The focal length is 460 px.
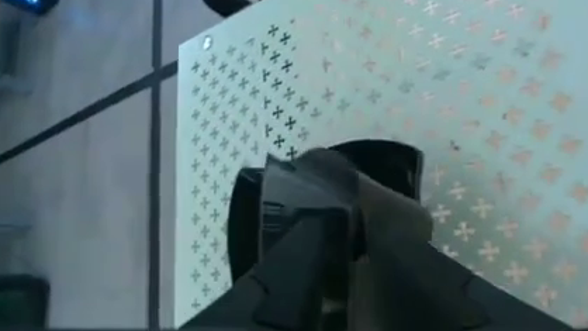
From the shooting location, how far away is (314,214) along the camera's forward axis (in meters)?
0.12

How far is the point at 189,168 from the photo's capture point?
275mm

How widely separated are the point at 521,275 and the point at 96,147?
2574mm

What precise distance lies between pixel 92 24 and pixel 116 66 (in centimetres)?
48.1

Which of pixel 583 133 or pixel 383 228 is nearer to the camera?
pixel 383 228

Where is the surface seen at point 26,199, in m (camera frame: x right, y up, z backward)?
(-1.672, -0.211, -2.871)

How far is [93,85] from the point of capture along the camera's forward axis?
2614 millimetres

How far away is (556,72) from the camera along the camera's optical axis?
156 mm

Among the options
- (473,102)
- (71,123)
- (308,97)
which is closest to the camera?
(473,102)

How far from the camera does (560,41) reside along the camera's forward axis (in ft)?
0.51

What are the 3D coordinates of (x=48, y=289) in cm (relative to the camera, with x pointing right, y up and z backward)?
(-133.1, -67.2, -249.7)

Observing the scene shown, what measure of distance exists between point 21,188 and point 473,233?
329.9cm

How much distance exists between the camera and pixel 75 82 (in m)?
2.75

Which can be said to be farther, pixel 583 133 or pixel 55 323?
pixel 55 323

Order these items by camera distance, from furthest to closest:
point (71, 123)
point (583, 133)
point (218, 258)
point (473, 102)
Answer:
point (71, 123)
point (218, 258)
point (473, 102)
point (583, 133)

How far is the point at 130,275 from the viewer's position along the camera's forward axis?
81.37 inches

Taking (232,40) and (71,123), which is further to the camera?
(71,123)

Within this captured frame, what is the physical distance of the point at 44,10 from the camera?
321.4 cm

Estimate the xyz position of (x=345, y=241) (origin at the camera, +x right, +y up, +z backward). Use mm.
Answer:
(12, -17, -103)

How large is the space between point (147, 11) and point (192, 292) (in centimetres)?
243.0

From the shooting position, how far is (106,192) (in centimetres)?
231.8

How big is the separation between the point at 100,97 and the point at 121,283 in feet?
3.45

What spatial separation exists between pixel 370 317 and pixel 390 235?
0.02m
